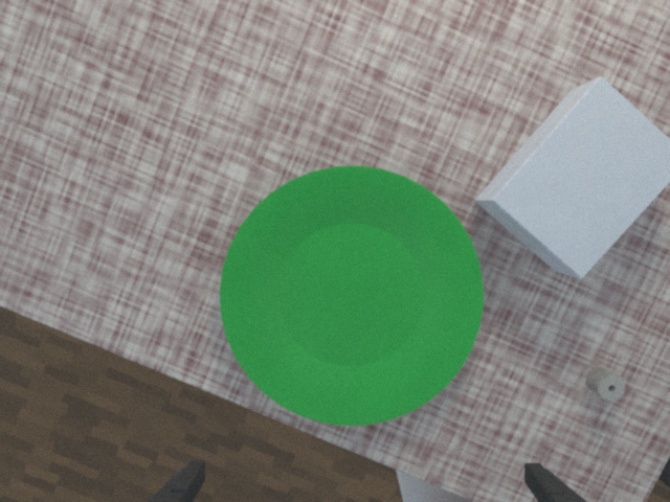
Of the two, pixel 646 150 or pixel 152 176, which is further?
pixel 152 176

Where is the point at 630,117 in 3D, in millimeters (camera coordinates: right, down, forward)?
(217, -98, 350)

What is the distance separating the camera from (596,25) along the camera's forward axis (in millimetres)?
388

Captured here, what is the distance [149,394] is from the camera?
1.174m

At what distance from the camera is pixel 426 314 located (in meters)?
0.405

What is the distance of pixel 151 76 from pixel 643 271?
0.444 m

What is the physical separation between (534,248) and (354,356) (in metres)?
0.174

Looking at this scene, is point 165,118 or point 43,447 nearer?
point 165,118

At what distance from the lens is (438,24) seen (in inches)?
15.26

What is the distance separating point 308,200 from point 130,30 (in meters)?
0.200

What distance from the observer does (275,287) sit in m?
0.404

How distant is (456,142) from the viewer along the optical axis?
0.397m

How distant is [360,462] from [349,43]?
41.87 inches

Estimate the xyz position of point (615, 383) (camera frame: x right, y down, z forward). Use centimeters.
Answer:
(23.2, 11.0, 39.5)

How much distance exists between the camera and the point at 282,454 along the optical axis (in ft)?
3.898

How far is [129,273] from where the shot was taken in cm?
40.8
